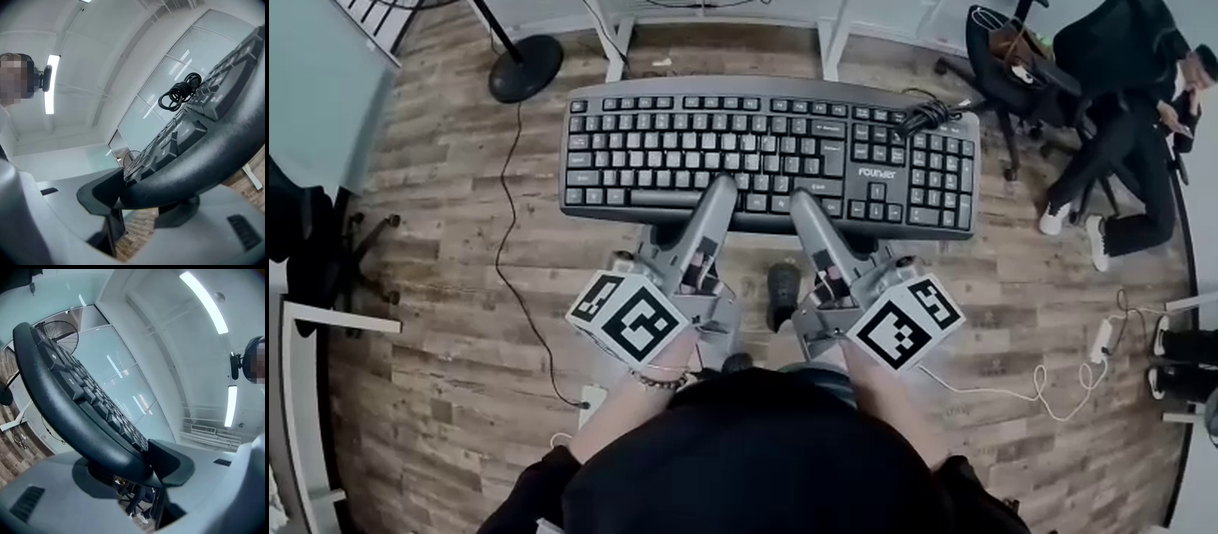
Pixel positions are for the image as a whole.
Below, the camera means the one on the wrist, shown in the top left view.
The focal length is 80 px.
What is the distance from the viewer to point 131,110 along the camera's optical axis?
182.0 centimetres

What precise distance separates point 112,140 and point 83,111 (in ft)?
4.461

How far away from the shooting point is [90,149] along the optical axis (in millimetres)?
2362

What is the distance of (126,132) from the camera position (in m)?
2.009

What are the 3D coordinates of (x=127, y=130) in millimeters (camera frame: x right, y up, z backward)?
(-139, 46, -1988)

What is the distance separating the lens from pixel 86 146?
2.366m

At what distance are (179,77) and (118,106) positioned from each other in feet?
5.267

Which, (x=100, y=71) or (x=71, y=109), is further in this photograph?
(x=71, y=109)

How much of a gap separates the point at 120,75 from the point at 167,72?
1.342 metres

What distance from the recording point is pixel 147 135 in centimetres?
159.7

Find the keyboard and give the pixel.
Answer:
(214, 140)

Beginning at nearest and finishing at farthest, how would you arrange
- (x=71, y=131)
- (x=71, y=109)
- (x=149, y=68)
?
(x=149, y=68) < (x=71, y=109) < (x=71, y=131)

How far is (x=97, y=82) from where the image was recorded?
1.889 m

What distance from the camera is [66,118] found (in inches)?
85.21

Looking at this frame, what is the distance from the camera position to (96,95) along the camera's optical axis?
2.144m

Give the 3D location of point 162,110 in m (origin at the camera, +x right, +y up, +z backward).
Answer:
(0.547, 0.401, -1.326)

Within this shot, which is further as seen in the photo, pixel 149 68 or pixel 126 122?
pixel 126 122

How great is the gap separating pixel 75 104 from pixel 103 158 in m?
1.842
